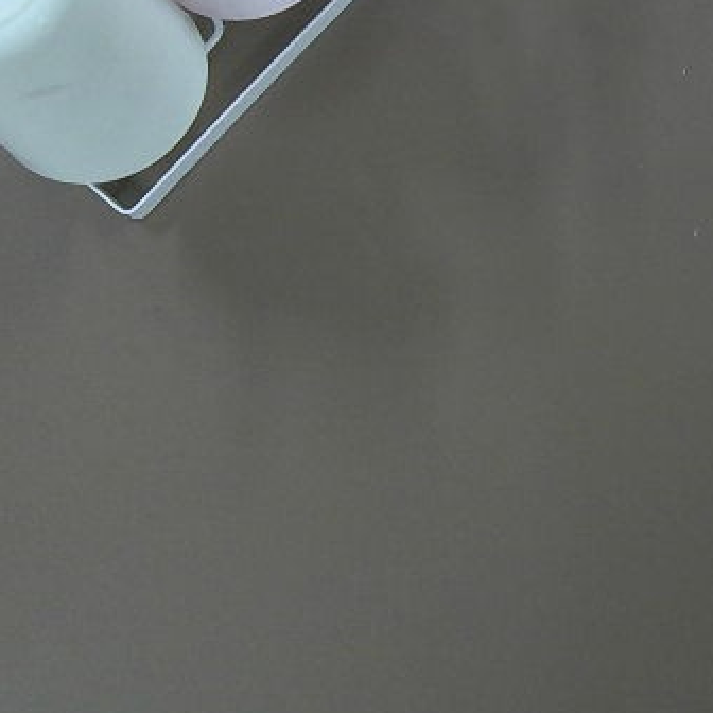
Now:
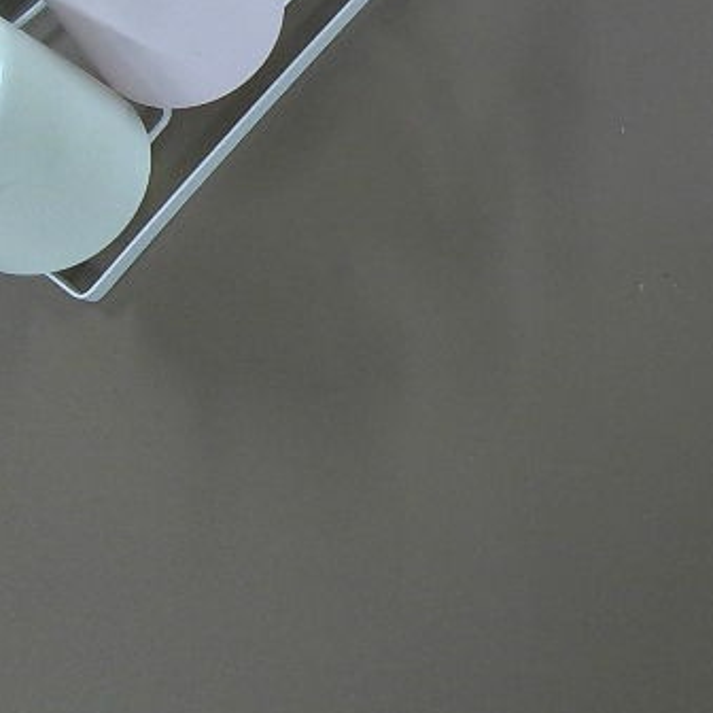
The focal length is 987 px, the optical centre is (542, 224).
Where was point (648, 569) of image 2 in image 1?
[688, 518]
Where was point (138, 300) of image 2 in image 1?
[183, 219]
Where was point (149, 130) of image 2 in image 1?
[205, 41]
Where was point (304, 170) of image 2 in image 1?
[356, 96]
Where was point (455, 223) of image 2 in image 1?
[507, 158]
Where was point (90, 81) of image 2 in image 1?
out of view
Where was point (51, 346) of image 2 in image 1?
[94, 262]
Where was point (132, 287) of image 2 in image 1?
[177, 206]
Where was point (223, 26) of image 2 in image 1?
out of view
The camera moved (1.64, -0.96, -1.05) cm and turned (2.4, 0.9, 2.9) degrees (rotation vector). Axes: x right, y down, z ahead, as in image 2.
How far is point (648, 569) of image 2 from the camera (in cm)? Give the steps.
In image 1: (688, 518)
Lens distortion: small
With the camera's turn undone = (688, 518) rotated by (-2.4, -0.9, -2.9) degrees = (690, 555)
Disparity in x = 690 − 648 = 42 px
Pixels from centre = 690 − 542 = 148 px
Depth = (focal length × move right − pixels from centre × move ahead) / disparity = (987 × 1.64 − 148 × (-1.05)) / 42 = (1618.68 − (-155.4)) / 42 = 1774.08 / 42 = 42.2 cm
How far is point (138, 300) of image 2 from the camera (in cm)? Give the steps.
In image 1: (183, 219)
Lens distortion: small
With the camera's turn undone = (183, 219) rotated by (-2.4, -0.9, -2.9) degrees = (166, 279)
Disparity in x = 166 − 138 = 28 px
Pixels from centre = 166 − 542 = -376 px
Depth = (focal length × move right − pixels from centre × move ahead) / disparity = (987 × 1.64 − (-376) × (-1.05)) / 28 = (1618.68 − 394.8) / 28 = 1223.88 / 28 = 43.7 cm
